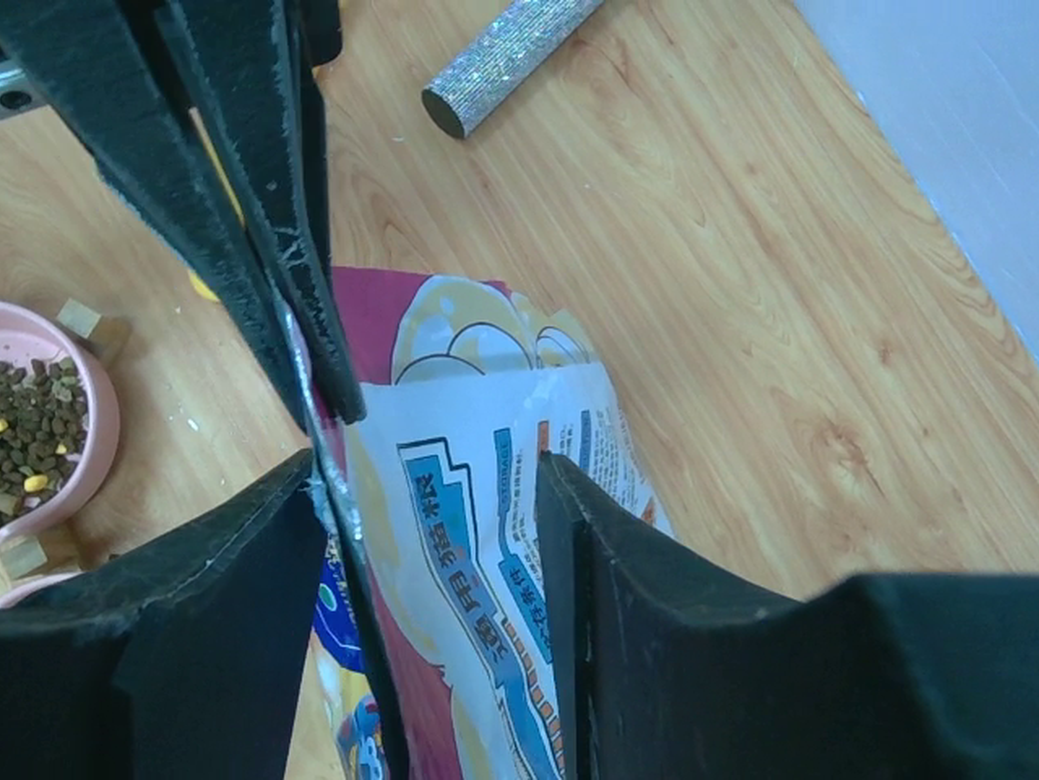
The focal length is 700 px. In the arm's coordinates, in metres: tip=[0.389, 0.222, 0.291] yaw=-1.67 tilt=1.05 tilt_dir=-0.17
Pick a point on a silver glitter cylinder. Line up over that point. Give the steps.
Silver glitter cylinder: pixel (484, 73)
Going straight down, the gripper lands at: (421, 474)
Offset right in the image ≈ 0.051 m
Offset up in the image ≈ 0.248 m
Image right, in the arm's axes = (cos(yaw), sin(yaw)) = (cos(-1.67), sin(-1.67)) = (-0.099, -0.995)
Image up, in the arm's axes = (-sin(yaw), cos(yaw)) = (0.995, -0.099)
Move = offset right · image right + offset up · image up = 0.051 · (-0.099, -0.995) + 0.248 · (0.995, -0.099) = (0.242, -0.075) m
Target = tip + move = (0.389, 0.222) + (0.242, -0.075) = (0.631, 0.147) m
Distance to move = √(0.242² + (-0.075)²) = 0.253 m
Lined up already (within 0.02 m)? 0.253 ≥ 0.02, so no
